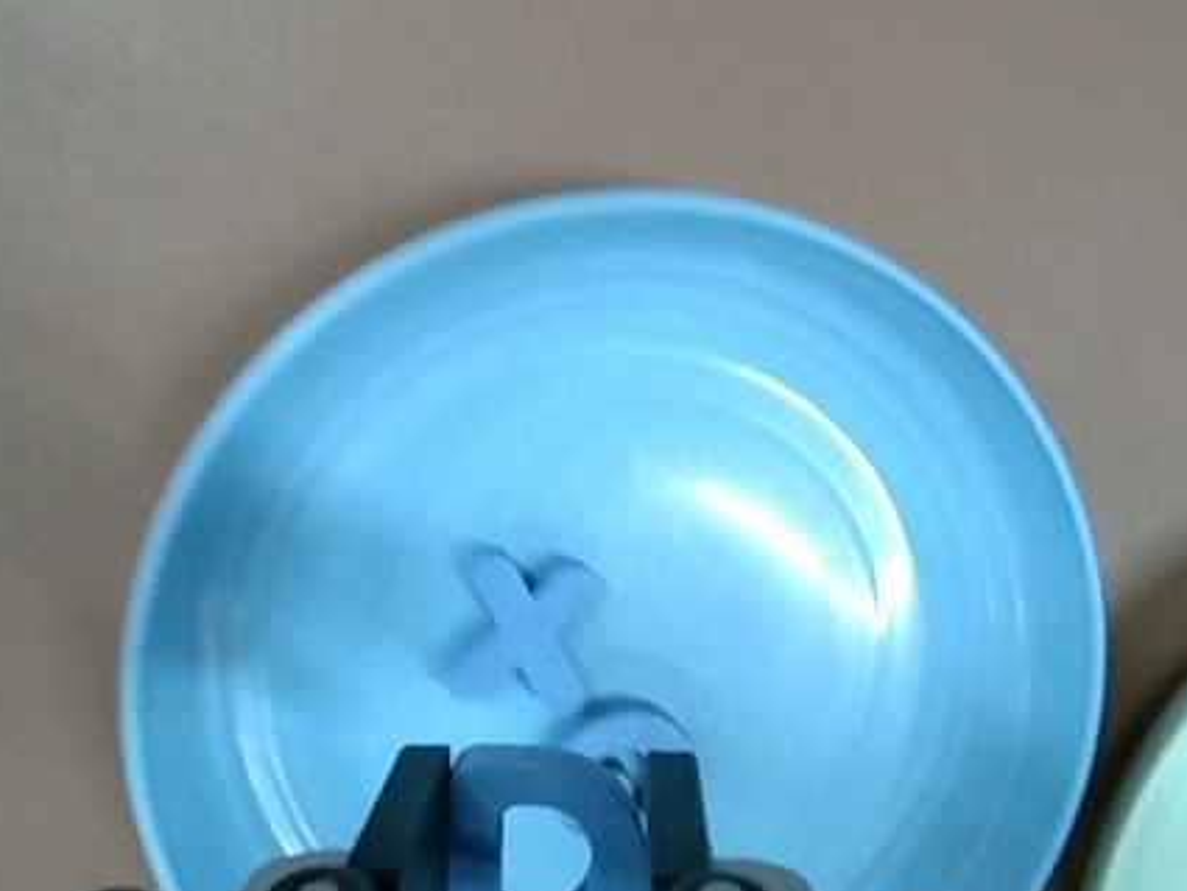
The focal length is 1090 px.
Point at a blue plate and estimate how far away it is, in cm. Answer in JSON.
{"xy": [691, 395], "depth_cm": 22.7}
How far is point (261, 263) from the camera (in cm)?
21.7
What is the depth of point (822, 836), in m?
0.239
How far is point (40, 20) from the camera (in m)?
0.206
